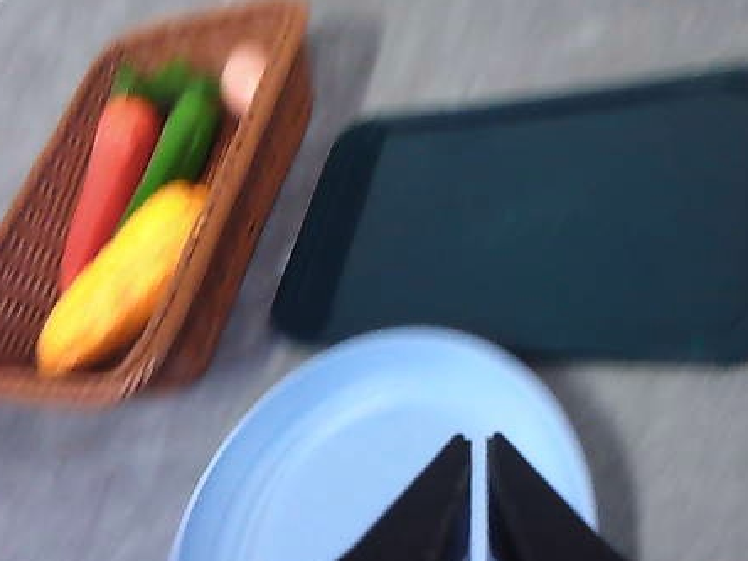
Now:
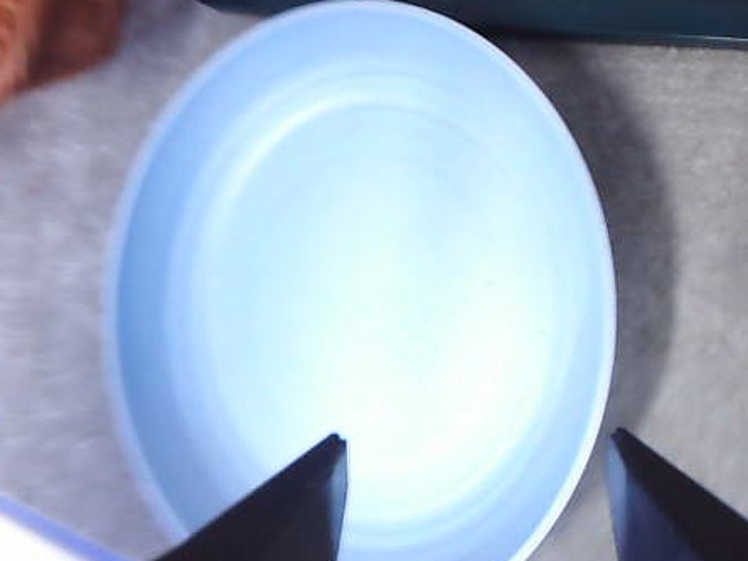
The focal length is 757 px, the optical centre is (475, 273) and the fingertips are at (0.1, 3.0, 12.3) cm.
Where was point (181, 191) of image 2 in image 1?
[249, 469]
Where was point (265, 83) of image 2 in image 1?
[330, 386]
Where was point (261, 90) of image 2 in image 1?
[326, 391]
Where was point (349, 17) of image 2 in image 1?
[400, 340]
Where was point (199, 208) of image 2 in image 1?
[257, 486]
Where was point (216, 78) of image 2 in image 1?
[298, 383]
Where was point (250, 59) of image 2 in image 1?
[324, 370]
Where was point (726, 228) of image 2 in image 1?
[669, 483]
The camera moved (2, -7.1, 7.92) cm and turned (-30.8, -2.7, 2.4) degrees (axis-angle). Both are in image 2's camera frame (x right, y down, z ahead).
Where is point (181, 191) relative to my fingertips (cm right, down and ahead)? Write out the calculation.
In image 1: (249, 469)
Lens distortion: small
Without the rotation = (249, 469) rotated by (30.8, 2.7, -2.4) degrees = (287, 61)
Disparity in y = 61 − 191 = -130 px
Pixels from centre = 61 − 273 = -212 px
Depth = (focal length × move down − pixels from centre × move ahead) ÷ disparity = (757 × (-7.1) − (-212) × 7.92) ÷ (-130) = (-5374.7 − (-1679.04)) ÷ (-130) = -3695.66 ÷ (-130) = 28.4 cm
Right of the camera = (x − centre x) × depth ÷ focal length = (181 − 475) × 28.4 ÷ 757 = -11.0 cm
Down from the camera = (y − centre y) × depth ÷ focal length = (191 − 273) × 28.4 ÷ 757 = -3.1 cm
Offset = (right, down, depth) − fingertips = (-11.0, -3.1, 28.4) − (0.1, 3.0, 12.3) = (-11.1, -6.1, 16.1) cm
Between the fingers? no
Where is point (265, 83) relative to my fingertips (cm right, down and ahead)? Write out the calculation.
In image 1: (330, 386)
Lens distortion: small
Without the rotation = (330, 386) rotated by (30.8, 2.7, -2.4) degrees = (355, -31)
Disparity in y = -31 − 83 = -114 px
Pixels from centre = -31 − 273 = -304 px
Depth = (focal length × move down − pixels from centre × move ahead) ÷ disparity = (757 × (-7.1) − (-304) × 7.92) ÷ (-114) = (-5374.7 − (-2407.68)) ÷ (-114) = -2967.02 ÷ (-114) = 26.0 cm
Right of the camera = (x − centre x) × depth ÷ focal length = (265 − 475) × 26.0 ÷ 757 = -7.2 cm
Down from the camera = (y − centre y) × depth ÷ focal length = (83 − 273) × 26.0 ÷ 757 = -6.5 cm
Offset = (right, down, depth) − fingertips = (-7.2, -6.5, 26.0) − (0.1, 3.0, 12.3) = (-7.3, -9.5, 13.7) cm
Between the fingers? no
